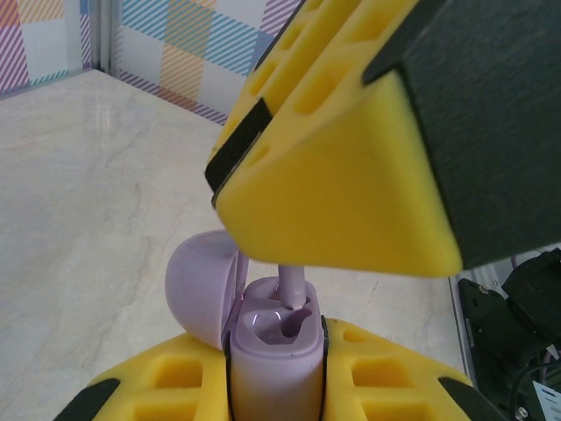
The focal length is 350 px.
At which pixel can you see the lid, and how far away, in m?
(200,291), 0.066 m

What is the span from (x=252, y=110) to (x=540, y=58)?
0.163 feet

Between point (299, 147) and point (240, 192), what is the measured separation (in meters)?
0.01

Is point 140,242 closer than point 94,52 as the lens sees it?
Yes

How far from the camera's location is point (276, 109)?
0.07 m

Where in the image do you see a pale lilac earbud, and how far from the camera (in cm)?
(293, 284), 7.7 cm

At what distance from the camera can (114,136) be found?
1.687ft

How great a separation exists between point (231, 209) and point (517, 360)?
483 mm

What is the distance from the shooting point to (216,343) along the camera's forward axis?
2.60 inches

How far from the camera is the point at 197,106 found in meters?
0.72

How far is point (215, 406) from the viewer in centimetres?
5.4

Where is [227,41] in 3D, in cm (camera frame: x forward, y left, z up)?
(63.3, 8.9, 31.4)

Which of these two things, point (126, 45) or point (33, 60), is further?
point (126, 45)

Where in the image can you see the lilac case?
(276, 343)

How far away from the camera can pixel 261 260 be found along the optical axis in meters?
0.07

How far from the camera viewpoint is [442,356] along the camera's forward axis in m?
0.40

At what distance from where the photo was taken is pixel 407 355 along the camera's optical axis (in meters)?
0.07

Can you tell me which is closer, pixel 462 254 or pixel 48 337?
pixel 462 254

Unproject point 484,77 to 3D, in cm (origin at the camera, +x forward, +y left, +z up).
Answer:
(4.0, -2.4, 1.6)

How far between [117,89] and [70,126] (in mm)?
156
